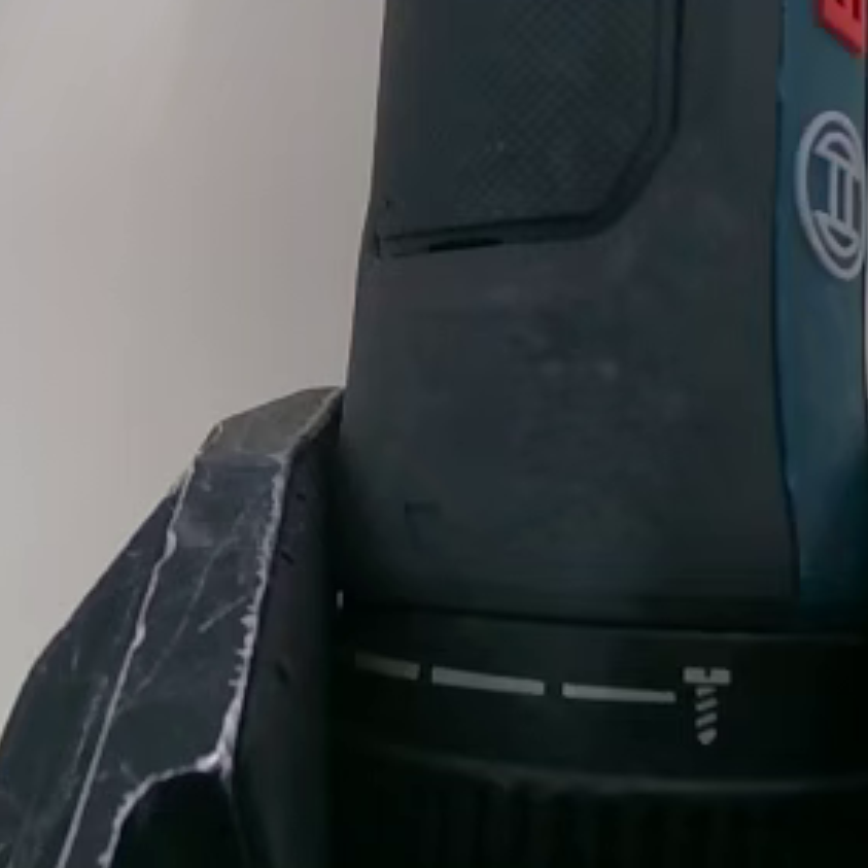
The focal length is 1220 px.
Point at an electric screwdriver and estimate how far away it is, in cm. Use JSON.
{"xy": [610, 755], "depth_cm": 7.0}
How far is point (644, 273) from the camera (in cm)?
7.5
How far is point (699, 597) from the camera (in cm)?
7.2
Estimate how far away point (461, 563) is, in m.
0.07
